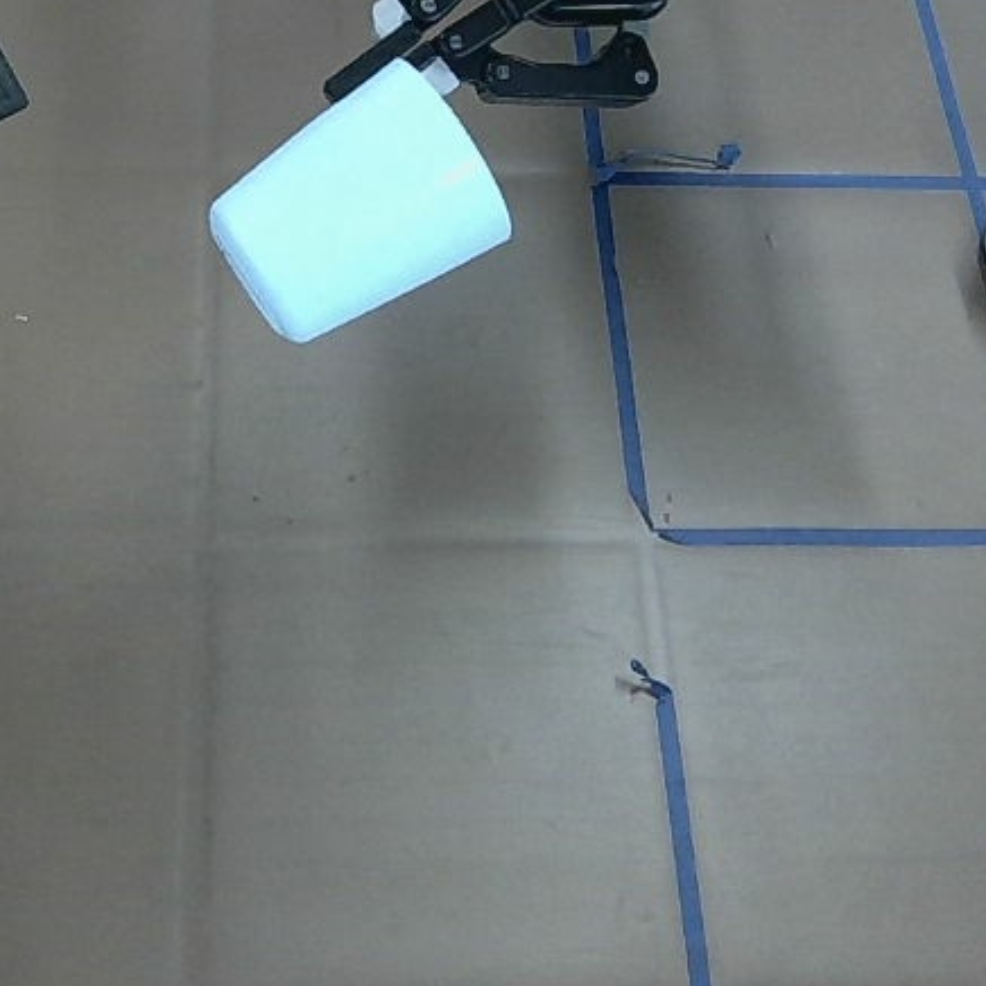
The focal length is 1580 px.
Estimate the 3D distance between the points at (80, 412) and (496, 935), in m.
0.351
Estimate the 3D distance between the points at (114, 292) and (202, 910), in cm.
34.9
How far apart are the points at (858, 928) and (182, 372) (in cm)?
45.4
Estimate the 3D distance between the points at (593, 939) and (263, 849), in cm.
16.5
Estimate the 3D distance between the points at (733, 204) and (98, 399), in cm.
40.8
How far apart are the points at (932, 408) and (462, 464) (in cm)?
27.8
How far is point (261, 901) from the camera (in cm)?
76.2
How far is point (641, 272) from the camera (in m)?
0.950
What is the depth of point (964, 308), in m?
0.946
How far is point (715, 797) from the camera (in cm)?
79.7
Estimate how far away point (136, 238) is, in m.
0.944
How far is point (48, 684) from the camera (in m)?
0.806
